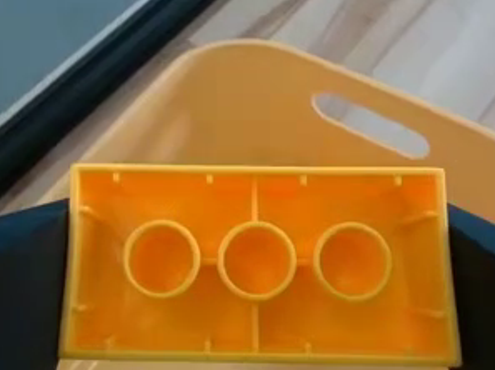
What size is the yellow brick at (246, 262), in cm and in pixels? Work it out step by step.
Physical size ≈ 6.3 cm
Opposite edges: (68, 259), (448, 266)
Apparent size = √((448 - 68)² + (266 - 259)²) = 380 px
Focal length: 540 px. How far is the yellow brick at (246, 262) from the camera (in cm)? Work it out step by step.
Distance from the camera = focal length × physical size / apparent size = 540 × 6.3 / 380 = 9.0 cm
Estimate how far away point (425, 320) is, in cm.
8.7
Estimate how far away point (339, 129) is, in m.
0.21
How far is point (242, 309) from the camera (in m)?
0.09
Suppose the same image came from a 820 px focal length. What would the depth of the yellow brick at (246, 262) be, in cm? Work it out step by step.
Distance from the camera = focal length × physical size / apparent size = 820 × 6.3 / 380 = 13.6 cm
